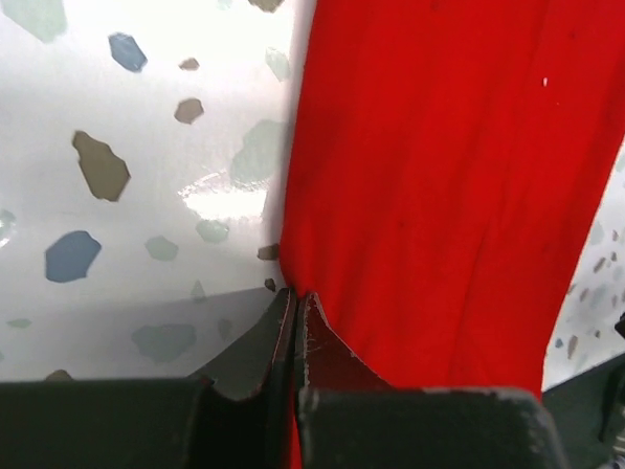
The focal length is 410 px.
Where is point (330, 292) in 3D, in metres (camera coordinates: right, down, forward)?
(0.007, 0.022, 0.155)

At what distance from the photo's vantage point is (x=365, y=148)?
14.7cm

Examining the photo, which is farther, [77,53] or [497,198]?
[497,198]

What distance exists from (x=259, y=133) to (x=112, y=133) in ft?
0.14

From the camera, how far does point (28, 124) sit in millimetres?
99

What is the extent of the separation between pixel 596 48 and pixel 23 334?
269mm

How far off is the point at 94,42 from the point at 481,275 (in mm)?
181

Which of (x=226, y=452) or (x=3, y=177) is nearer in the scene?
(x=226, y=452)

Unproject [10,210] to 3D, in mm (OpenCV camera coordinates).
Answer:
(-75, -6, 102)

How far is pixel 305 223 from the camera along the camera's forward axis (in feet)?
0.47

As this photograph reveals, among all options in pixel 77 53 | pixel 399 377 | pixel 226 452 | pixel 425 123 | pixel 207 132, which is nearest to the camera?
pixel 226 452

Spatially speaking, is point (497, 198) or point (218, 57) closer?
point (218, 57)

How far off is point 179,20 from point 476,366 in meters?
0.21

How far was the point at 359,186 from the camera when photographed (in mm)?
149

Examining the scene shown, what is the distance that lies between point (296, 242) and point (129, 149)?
0.198 ft

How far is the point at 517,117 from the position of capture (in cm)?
18.3

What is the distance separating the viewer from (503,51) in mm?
167

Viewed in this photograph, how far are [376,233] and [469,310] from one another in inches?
3.05

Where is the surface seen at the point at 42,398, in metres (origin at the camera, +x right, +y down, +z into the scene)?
(-0.022, 0.013, 0.033)

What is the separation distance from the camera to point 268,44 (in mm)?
121

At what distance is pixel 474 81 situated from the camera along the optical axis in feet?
0.54

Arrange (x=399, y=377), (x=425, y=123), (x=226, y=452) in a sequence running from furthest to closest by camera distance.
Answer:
1. (x=399, y=377)
2. (x=425, y=123)
3. (x=226, y=452)

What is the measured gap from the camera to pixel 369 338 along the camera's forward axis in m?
0.17
